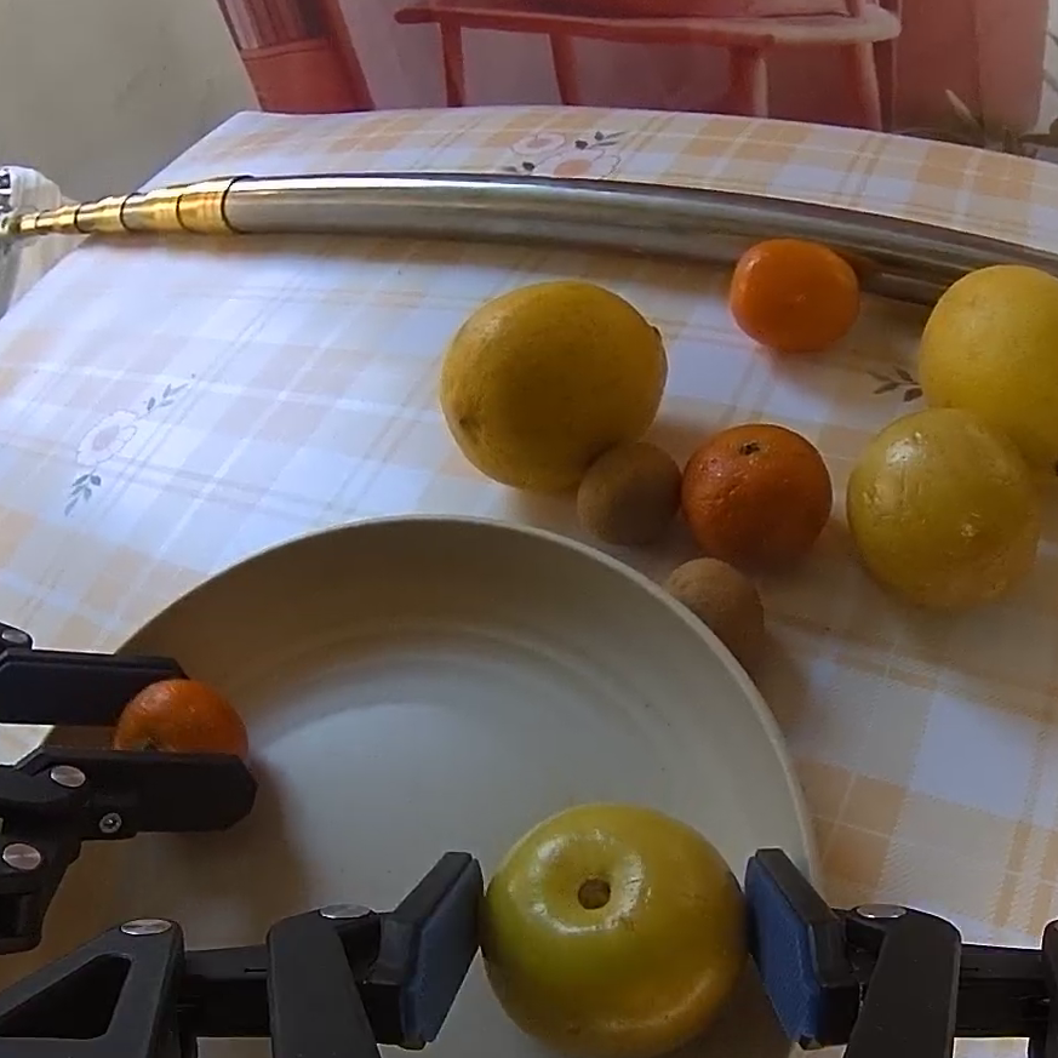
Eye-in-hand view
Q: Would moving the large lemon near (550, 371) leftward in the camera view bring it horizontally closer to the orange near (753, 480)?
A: no
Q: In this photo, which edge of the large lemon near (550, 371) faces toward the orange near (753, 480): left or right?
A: right
